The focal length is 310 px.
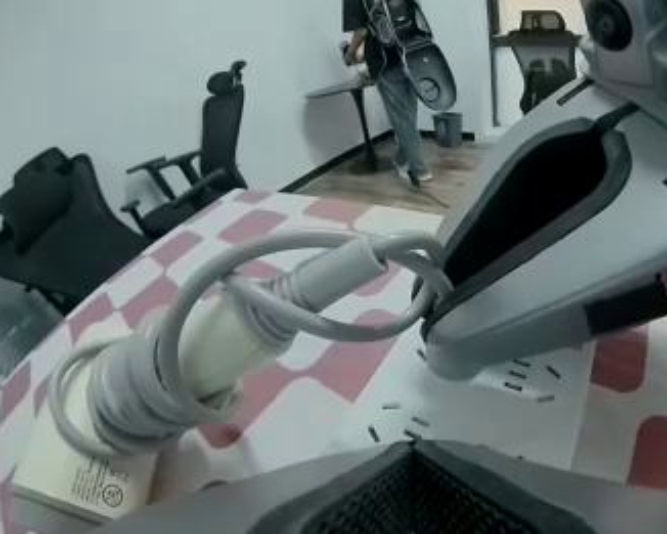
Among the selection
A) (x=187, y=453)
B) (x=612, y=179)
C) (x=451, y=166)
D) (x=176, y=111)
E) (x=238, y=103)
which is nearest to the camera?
(x=612, y=179)

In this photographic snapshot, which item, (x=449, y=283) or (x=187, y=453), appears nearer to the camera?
(x=449, y=283)

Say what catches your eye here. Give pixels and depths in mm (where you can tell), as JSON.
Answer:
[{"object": "power strip", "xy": [514, 381], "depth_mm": 114}, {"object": "hair dryer", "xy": [142, 381]}]

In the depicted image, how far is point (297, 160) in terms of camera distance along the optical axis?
281.3 centimetres

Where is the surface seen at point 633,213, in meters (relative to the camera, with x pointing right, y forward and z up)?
(0.073, 0.054, 0.015)

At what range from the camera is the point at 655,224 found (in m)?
0.048

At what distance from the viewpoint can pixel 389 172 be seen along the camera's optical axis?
266.5 centimetres

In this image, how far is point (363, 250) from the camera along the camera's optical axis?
0.298 feet

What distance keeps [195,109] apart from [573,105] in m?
2.488

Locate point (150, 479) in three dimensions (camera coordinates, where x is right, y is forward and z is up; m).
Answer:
(-0.124, 0.165, -0.129)

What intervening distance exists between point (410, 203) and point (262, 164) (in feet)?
4.236

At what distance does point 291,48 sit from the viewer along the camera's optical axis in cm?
240.7

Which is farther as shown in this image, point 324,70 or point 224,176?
point 324,70

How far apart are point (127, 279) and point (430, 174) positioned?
2.315 metres

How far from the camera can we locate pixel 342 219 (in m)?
0.337

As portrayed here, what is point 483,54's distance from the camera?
90.61 inches

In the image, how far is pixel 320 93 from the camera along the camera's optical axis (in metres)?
2.482

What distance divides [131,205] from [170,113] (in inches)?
33.76
